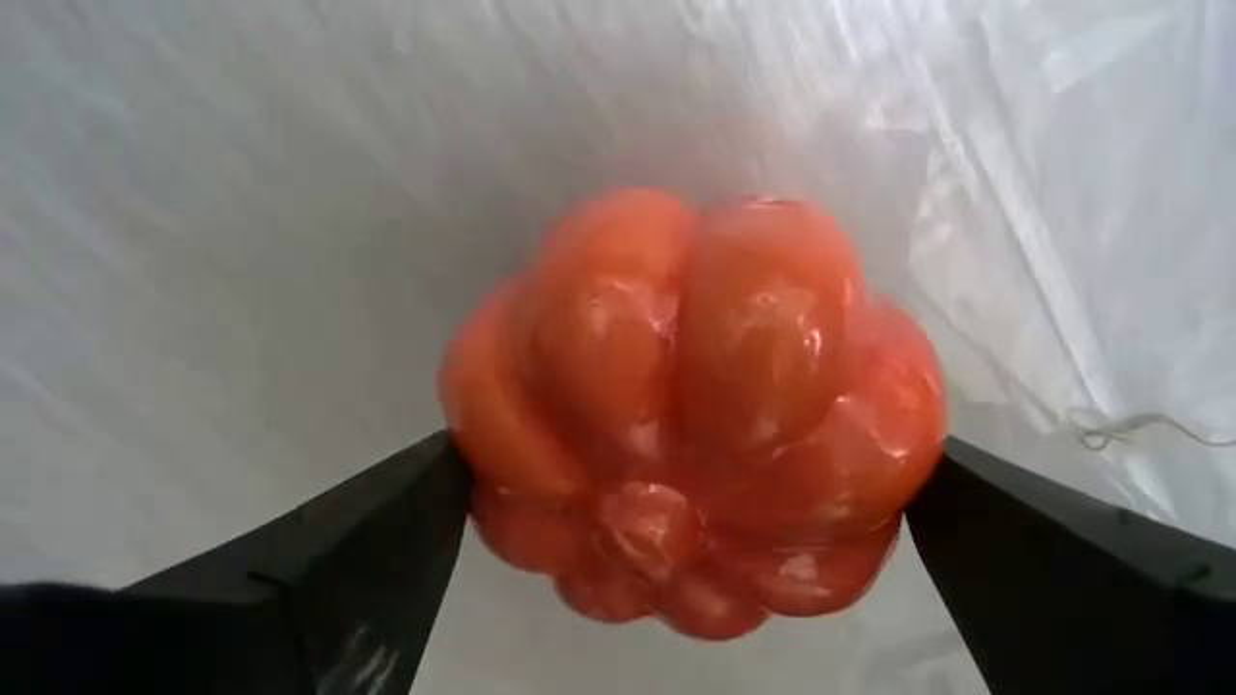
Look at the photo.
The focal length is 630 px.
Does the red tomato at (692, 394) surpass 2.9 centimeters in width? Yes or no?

yes

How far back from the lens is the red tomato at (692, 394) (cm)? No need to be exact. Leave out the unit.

8

